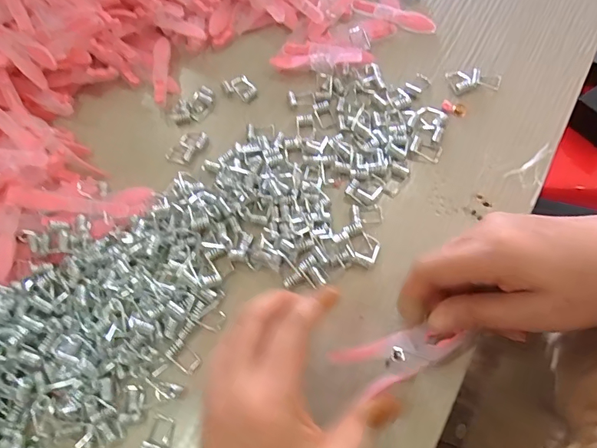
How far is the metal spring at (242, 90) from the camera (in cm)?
37.7
